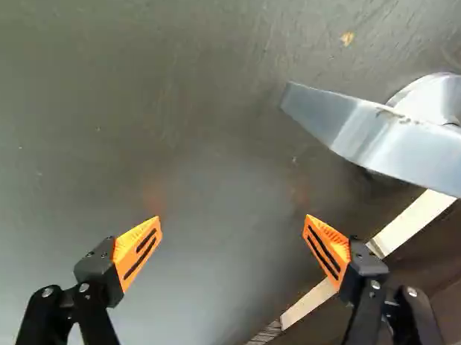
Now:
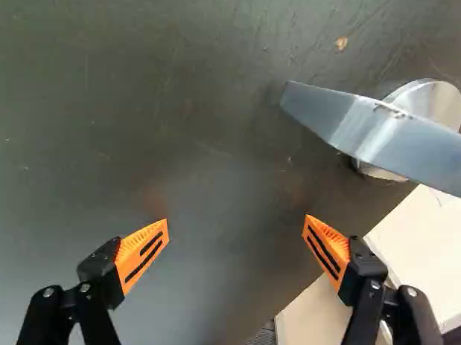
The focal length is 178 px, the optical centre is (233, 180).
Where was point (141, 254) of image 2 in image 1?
moved
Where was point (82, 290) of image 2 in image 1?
on the gripper
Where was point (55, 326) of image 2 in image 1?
on the gripper
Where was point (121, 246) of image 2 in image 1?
moved
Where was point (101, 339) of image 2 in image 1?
on the gripper
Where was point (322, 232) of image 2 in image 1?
moved
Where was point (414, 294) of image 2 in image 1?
on the gripper
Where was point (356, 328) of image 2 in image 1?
on the gripper
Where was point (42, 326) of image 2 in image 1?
on the gripper
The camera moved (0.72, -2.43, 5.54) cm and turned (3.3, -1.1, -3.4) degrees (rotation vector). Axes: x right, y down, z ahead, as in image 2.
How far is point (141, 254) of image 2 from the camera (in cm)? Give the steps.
Same point in image 1: it moved, so can't triangulate
Depth by eye ≈ 13.6 cm
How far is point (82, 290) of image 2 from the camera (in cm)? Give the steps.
Same point in image 1: it moves with the camera, so can't triangulate
Depth by eye ≈ 9.8 cm
